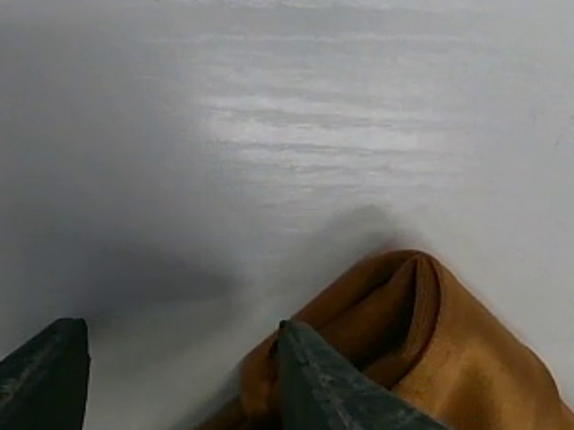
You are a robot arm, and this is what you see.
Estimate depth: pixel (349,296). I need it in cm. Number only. 15.8
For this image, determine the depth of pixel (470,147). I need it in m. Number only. 0.156
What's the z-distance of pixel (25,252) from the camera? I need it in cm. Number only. 13.1
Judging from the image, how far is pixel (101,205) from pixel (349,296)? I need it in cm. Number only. 5.7
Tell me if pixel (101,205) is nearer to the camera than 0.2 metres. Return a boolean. True
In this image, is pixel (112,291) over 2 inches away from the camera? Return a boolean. True
